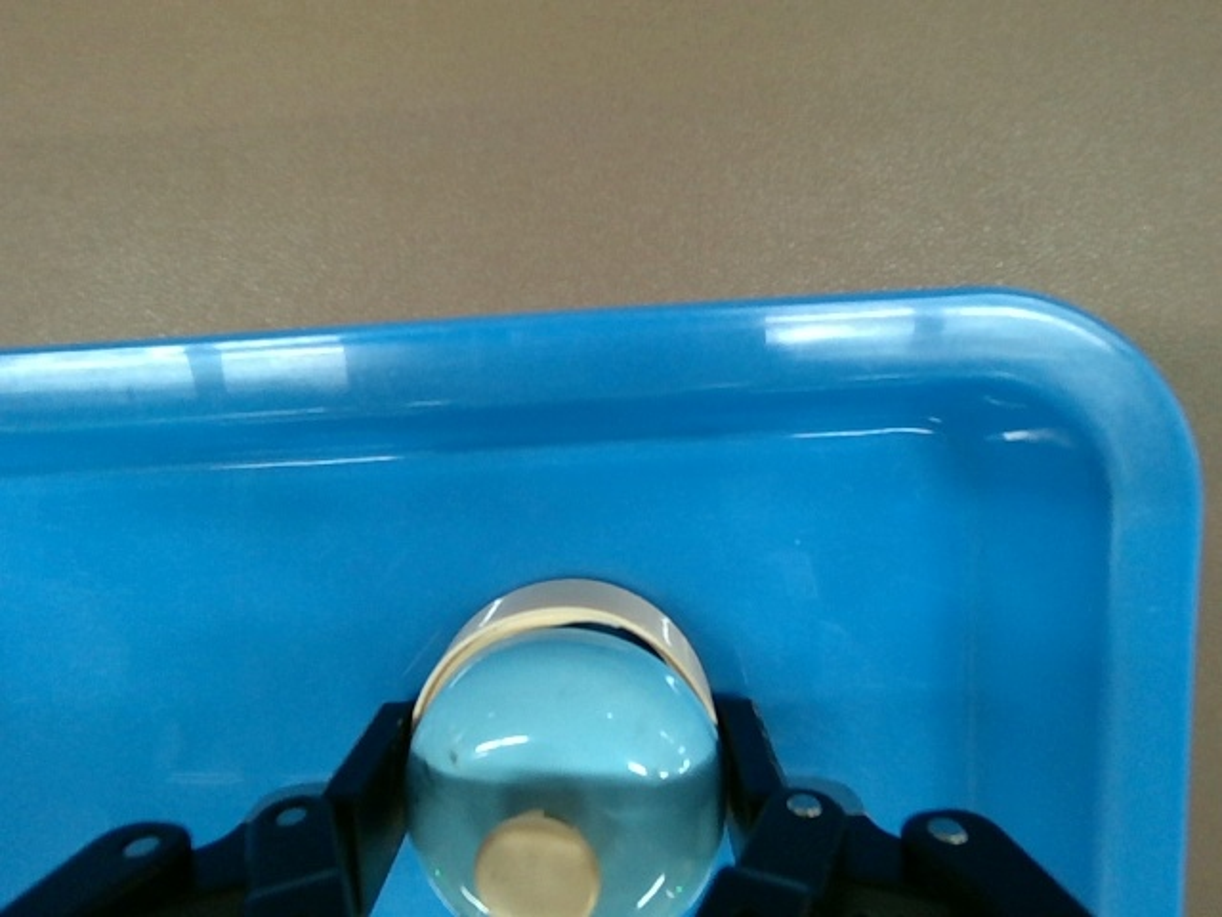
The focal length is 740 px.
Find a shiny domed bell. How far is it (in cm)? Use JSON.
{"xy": [575, 803], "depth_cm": 11.6}
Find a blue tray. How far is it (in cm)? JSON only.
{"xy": [575, 352], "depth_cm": 11.3}
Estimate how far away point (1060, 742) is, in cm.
13.0
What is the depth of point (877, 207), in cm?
14.0
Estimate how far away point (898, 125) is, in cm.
13.8
